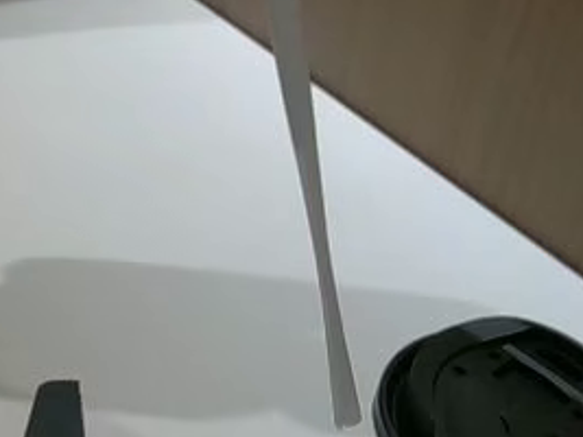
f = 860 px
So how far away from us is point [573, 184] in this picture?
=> ~21.4 inches
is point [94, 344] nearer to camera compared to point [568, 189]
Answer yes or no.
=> Yes
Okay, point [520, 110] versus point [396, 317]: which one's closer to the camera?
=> Point [396, 317]
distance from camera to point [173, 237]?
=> ~20.3 inches
